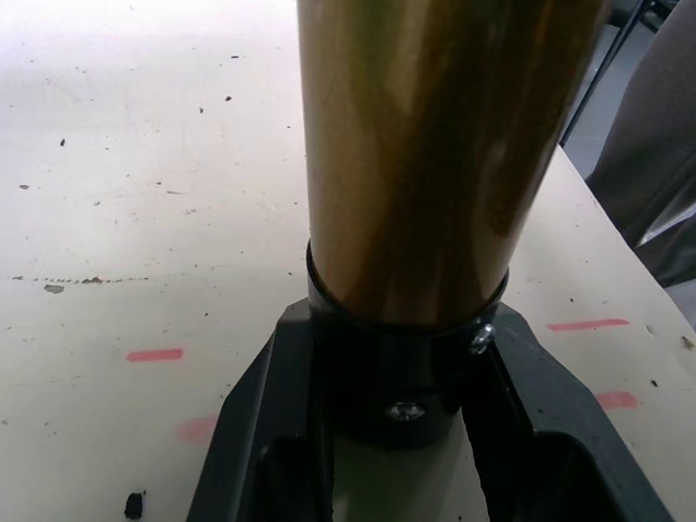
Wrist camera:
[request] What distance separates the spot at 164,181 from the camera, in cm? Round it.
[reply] Around 13 cm.
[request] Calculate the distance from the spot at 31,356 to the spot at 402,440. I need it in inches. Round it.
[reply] Around 3 in.
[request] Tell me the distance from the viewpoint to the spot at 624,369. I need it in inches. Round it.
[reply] Around 4 in.
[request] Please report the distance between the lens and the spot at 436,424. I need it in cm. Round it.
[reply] Around 8 cm.
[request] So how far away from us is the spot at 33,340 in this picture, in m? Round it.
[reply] Around 0.10 m.
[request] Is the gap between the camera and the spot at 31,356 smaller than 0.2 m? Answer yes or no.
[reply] Yes.
